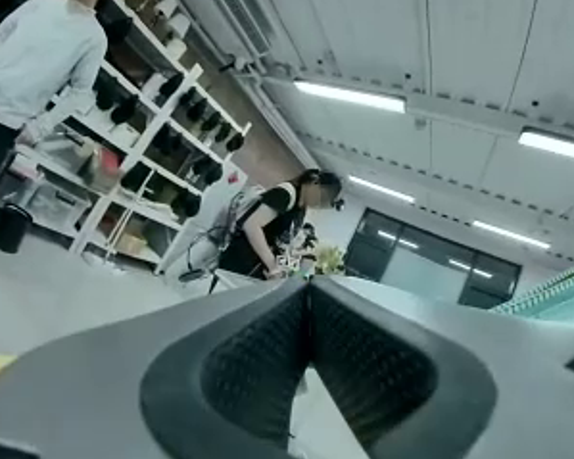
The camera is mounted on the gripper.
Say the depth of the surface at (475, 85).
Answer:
about 203 cm
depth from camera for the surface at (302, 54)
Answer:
about 287 cm
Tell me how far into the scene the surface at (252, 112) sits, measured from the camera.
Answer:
about 404 cm
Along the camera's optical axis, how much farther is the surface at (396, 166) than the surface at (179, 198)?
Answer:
about 141 cm
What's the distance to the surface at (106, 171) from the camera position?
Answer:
about 213 cm
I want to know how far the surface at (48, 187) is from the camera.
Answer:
about 190 cm
